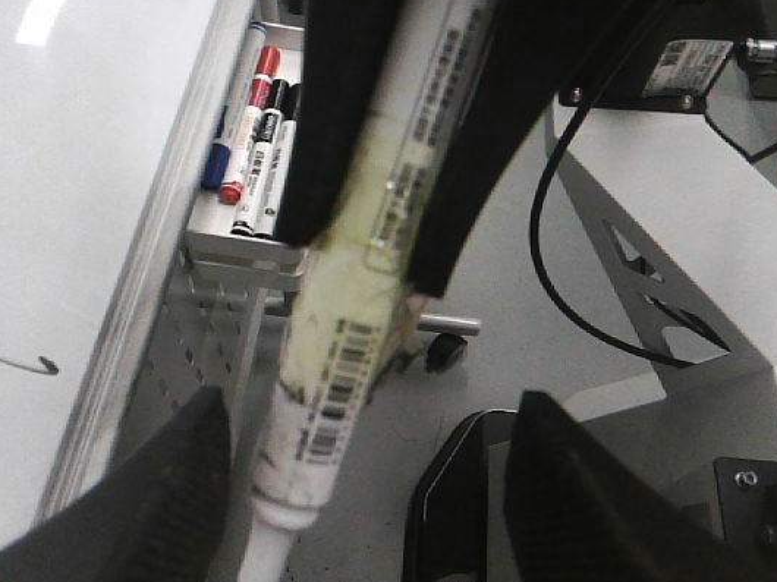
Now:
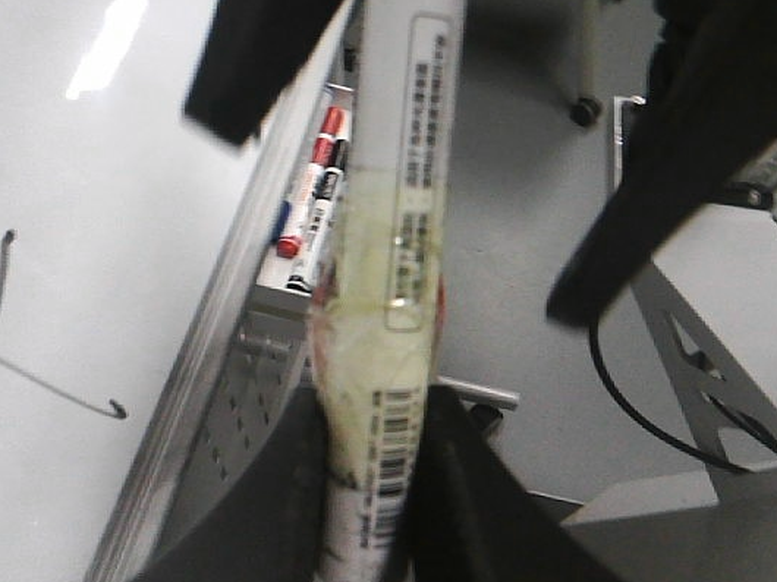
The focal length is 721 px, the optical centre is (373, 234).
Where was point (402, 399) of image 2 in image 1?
moved
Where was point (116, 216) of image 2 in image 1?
[27, 167]
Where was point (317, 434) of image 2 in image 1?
on the gripper
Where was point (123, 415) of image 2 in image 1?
[54, 371]
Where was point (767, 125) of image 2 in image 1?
moved
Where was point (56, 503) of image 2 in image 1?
out of view
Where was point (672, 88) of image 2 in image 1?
moved
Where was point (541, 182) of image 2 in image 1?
hidden
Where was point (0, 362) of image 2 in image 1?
out of view
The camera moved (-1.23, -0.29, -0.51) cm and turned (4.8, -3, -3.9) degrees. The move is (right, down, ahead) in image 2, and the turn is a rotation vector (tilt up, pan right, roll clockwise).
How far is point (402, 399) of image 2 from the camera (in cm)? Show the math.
Same point in image 1: it moved, so can't triangulate
Estimated depth ≈ 9.3 cm
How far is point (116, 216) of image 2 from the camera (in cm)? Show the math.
Same point in image 1: (27, 167)
Lens distortion: small
Without the rotation = (27, 167) rotated by (-4.8, 3, 3.9) degrees = (77, 207)
Parallax in x = 77 - 116 = -39 px
Pixels from centre = 77 - 373 = -296 px
Depth = (focal length * move right - pixels from centre * move ahead) / parallax = (721 * (-1.23) - (-296) * (-0.51)) / (-39) = (-886.83 - 150.96) / (-39) = -1037.79 / (-39) = 26.6 cm
